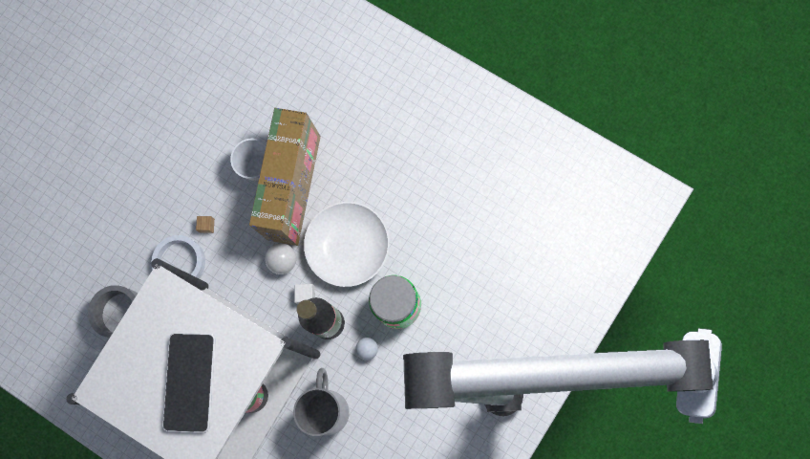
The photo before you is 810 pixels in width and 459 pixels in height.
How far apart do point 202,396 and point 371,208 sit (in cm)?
48.1

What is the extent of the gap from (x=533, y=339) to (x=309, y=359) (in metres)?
0.404

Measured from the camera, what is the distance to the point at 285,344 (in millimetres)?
1610

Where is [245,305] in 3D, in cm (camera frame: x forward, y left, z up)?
(190.9, 29.4, -14.0)

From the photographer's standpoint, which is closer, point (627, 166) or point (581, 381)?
point (581, 381)

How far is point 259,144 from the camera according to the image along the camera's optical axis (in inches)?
74.95

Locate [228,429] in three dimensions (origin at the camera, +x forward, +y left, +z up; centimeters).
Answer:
(159.4, 27.0, -30.7)

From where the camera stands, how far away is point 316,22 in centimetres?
200.0

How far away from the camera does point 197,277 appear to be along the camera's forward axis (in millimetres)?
1914

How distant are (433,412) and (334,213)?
402mm

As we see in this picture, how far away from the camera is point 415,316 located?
1836mm

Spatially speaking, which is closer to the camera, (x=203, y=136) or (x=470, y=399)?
(x=470, y=399)

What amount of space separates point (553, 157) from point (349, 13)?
481 mm

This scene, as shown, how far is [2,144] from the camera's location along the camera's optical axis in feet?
6.589

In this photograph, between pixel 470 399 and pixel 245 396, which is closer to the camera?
pixel 470 399

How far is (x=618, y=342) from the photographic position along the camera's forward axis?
2665 millimetres

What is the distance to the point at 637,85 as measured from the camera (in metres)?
2.786
